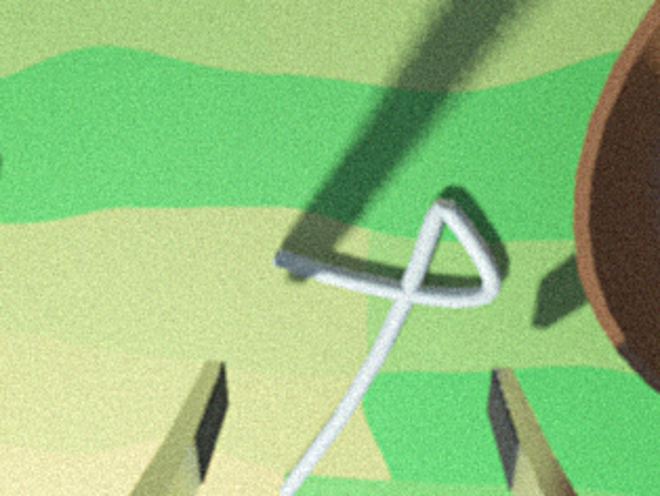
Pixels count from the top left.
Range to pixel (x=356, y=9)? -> 13.2 cm.
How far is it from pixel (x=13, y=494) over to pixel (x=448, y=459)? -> 17.0 cm.
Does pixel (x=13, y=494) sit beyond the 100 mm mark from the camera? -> Yes.
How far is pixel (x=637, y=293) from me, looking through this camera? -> 12.8 cm.
